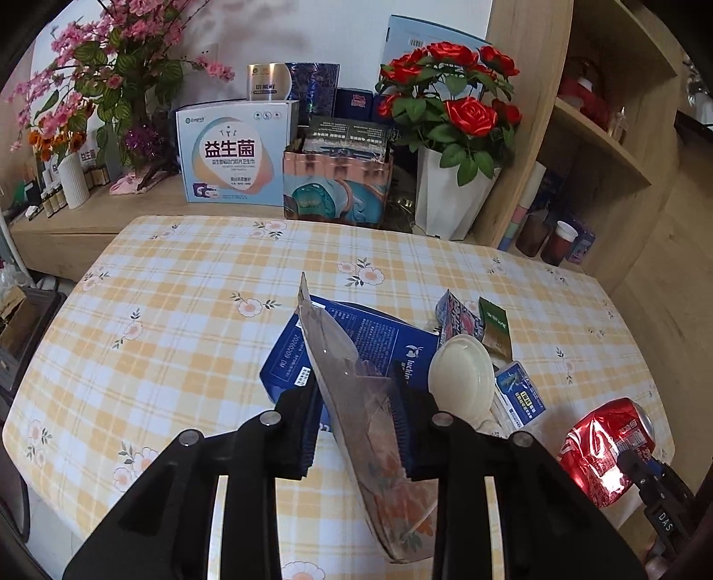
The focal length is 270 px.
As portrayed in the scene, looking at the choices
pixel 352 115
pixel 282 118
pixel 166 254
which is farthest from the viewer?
pixel 352 115

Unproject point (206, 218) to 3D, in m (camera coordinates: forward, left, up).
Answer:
(0.464, 0.287, 0.151)

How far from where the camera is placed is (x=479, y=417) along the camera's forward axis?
24.0 cm

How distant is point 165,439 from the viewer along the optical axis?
0.194 meters

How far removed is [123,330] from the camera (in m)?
0.264

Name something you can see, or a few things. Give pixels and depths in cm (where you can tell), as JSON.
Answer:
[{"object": "counter", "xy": [178, 312], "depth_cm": 30.3}, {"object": "flat floral pouch", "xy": [357, 402]}]

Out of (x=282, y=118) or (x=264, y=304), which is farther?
(x=282, y=118)

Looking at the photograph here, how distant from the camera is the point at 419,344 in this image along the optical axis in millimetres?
272

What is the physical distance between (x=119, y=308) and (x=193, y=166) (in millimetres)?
381

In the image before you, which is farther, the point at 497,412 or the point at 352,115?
the point at 352,115

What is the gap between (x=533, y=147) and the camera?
1.187 ft

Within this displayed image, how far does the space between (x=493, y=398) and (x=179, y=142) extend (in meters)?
0.740

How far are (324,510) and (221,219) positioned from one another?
1.606 feet

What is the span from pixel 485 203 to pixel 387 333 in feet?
1.446

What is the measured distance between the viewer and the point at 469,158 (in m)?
0.361

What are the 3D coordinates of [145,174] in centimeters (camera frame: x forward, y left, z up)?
(61.4, 66.0, 38.4)

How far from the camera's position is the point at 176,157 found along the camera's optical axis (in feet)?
2.144

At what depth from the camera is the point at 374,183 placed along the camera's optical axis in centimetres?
45.5
